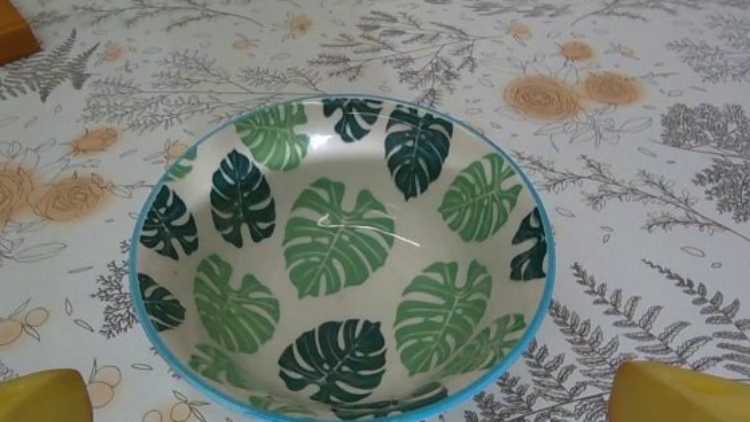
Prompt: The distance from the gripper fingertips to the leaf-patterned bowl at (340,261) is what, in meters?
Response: 0.105 meters

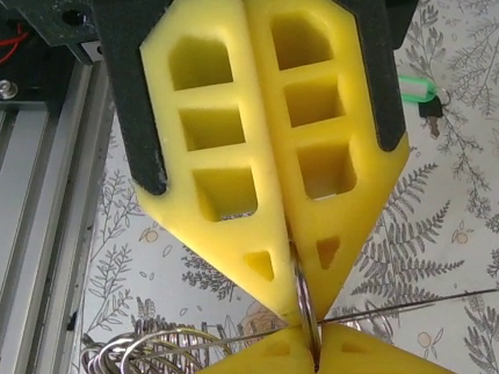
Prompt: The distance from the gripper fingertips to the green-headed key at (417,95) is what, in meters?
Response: 0.287 meters

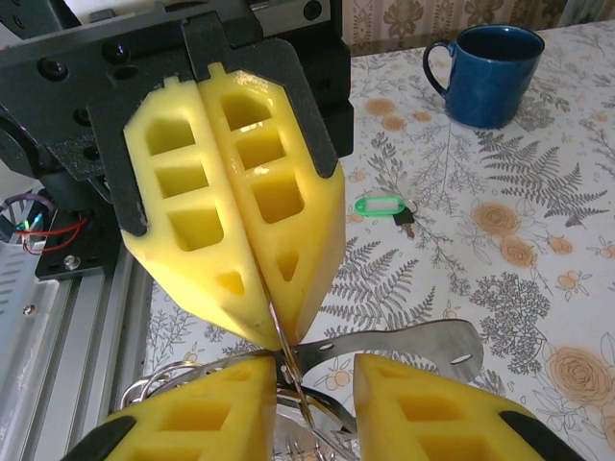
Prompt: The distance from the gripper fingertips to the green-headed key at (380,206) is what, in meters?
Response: 0.288 meters

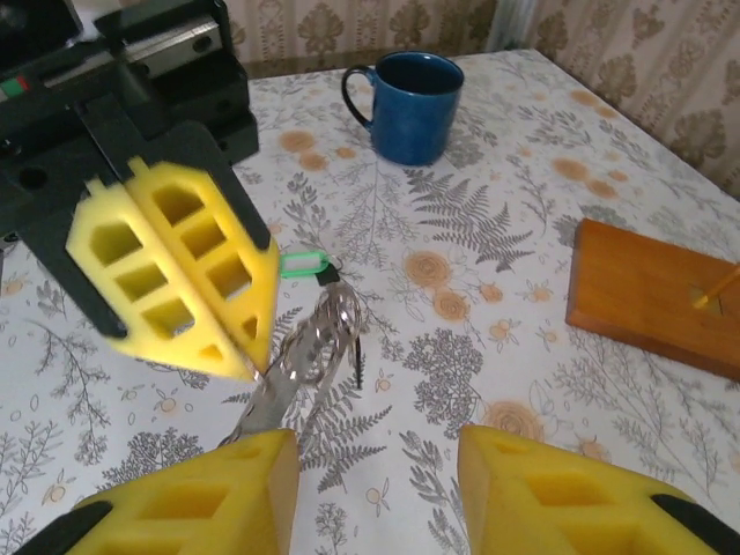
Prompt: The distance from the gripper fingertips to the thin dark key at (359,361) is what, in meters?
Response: 0.234 meters

